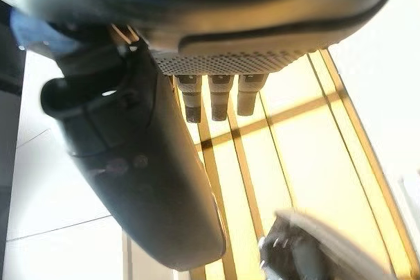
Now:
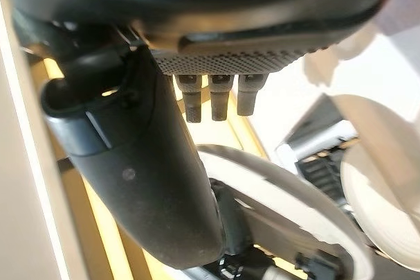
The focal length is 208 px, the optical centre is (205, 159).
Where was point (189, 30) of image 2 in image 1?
on the gripper
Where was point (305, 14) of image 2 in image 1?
on the gripper
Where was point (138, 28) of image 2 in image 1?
on the gripper
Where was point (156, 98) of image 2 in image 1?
on the gripper
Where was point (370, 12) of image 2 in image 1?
on the gripper
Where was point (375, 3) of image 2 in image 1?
on the gripper
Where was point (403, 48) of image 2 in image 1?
out of view
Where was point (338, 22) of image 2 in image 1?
on the gripper
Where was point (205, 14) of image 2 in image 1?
on the gripper
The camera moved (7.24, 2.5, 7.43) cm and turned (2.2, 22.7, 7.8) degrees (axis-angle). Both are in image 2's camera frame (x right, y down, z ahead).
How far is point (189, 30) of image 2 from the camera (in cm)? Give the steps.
In image 1: it moves with the camera, so can't triangulate
Depth ≈ 4.6 cm
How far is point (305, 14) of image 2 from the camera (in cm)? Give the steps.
In image 1: it moves with the camera, so can't triangulate
Depth ≈ 4.3 cm
